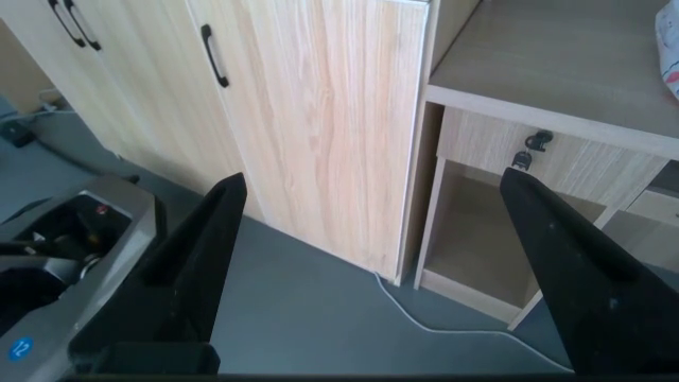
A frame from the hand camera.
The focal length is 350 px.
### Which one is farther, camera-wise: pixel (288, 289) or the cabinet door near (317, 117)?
Pixel (288, 289)

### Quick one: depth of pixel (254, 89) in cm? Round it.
Roughly 68 centimetres

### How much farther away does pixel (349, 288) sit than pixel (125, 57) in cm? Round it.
Roughly 24 centimetres

